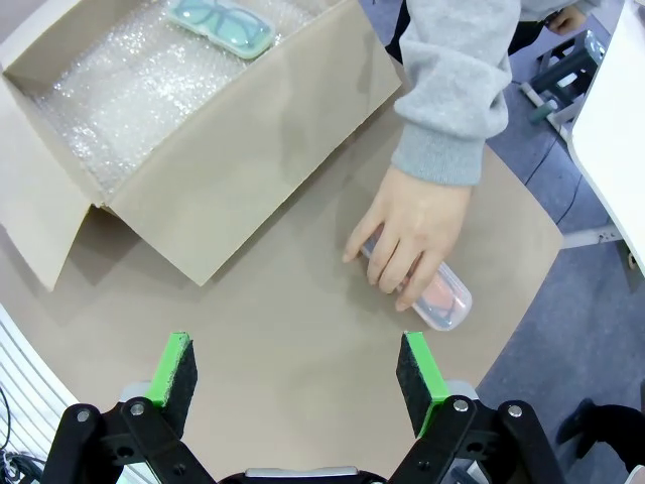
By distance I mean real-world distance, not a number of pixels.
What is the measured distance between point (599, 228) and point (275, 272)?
2.609 ft

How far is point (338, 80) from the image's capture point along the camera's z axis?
366mm

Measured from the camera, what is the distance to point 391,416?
0.401 m

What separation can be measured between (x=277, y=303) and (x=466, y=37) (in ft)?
1.066

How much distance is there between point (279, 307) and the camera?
1.290ft

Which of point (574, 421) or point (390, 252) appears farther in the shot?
point (574, 421)

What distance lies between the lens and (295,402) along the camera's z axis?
0.385 meters

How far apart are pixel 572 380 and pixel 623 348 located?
0.498m

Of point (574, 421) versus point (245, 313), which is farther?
point (574, 421)

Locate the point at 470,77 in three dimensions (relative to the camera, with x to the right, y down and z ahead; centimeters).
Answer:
(12.4, -14.5, 26.6)

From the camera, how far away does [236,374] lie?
0.378 meters

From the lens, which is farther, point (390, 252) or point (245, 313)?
point (245, 313)

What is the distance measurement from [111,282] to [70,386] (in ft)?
0.474

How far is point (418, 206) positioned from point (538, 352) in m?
1.531

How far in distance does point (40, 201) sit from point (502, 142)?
1.729 meters

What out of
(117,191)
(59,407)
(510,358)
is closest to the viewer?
(117,191)

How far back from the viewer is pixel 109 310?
0.361 metres

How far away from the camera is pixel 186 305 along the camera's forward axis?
37.7cm

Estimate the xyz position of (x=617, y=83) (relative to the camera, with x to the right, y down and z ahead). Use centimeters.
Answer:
(67.4, -38.0, 57.1)

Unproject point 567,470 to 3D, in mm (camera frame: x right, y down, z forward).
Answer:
(1366, 1233, 1423)

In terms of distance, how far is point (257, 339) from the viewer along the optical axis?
15.18 inches

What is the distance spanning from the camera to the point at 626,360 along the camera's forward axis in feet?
5.088

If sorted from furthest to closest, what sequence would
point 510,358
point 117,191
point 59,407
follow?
point 510,358 > point 59,407 > point 117,191
